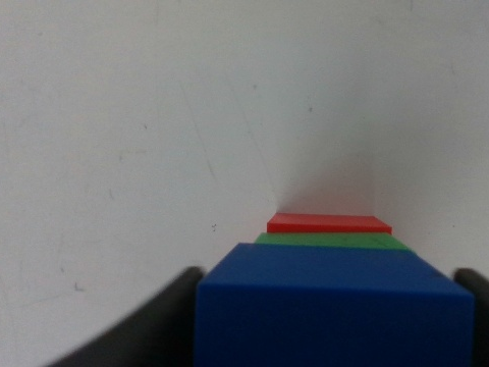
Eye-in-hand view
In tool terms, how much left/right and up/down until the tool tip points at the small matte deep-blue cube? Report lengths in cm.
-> Left by 0.5 centimetres, up by 1.5 centimetres
